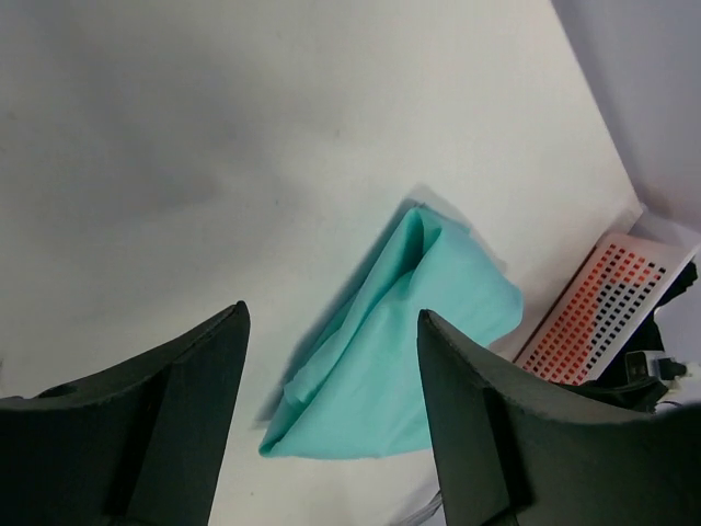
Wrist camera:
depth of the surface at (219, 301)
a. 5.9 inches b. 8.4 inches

b

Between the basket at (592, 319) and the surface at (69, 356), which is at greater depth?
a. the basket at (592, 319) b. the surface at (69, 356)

a

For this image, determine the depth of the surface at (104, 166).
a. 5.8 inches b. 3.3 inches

a

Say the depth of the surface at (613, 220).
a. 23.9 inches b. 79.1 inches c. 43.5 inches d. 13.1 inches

a

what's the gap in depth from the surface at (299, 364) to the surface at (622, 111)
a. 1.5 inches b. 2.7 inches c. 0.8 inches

b

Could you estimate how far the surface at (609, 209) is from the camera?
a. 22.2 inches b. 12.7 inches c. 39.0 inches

a

